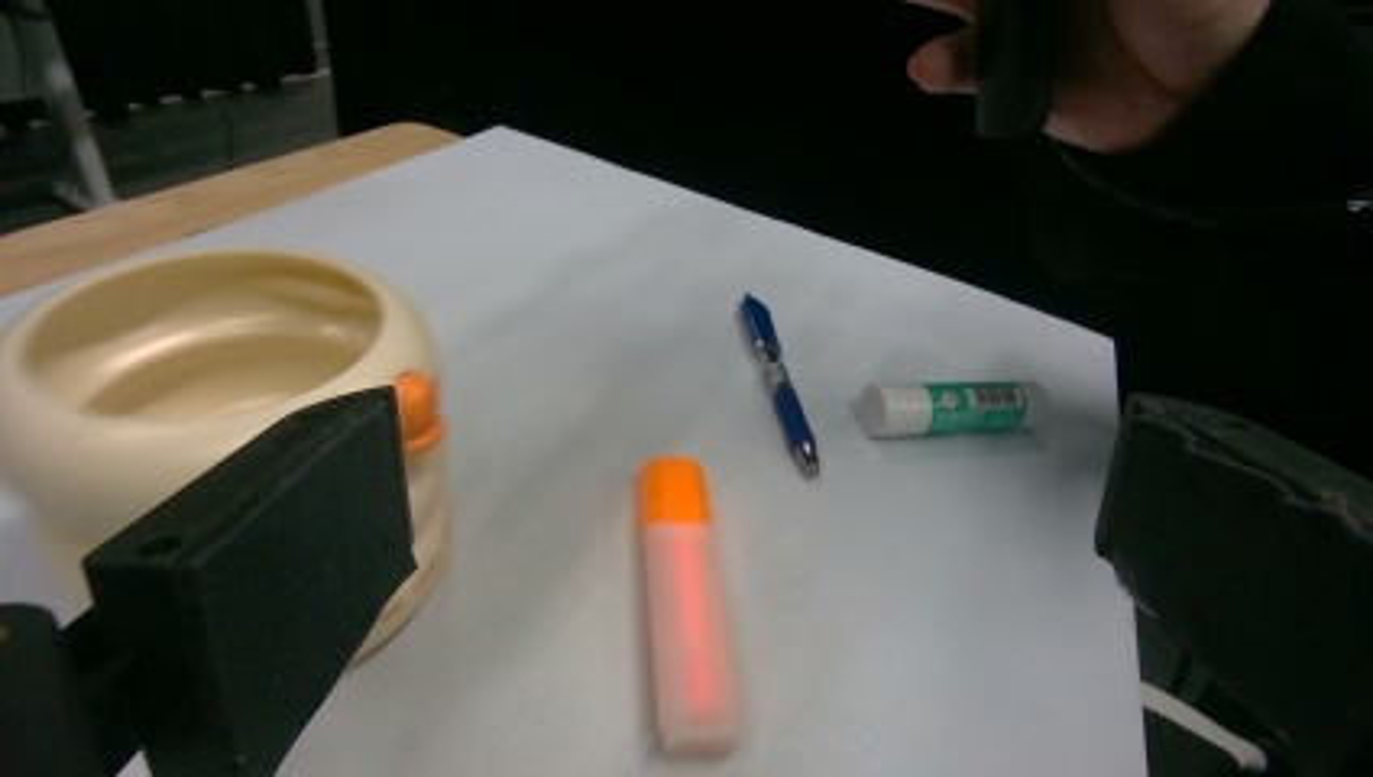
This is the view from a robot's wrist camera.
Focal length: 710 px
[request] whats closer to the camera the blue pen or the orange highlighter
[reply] The orange highlighter is nearer the lens.
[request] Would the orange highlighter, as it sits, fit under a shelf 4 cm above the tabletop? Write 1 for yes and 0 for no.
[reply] 1
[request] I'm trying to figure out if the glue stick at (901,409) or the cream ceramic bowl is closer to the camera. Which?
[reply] The cream ceramic bowl is closer to the camera.
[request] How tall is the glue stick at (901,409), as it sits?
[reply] Its top is 2.4 cm up.
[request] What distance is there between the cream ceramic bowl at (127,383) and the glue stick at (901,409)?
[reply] approx 29.5 cm
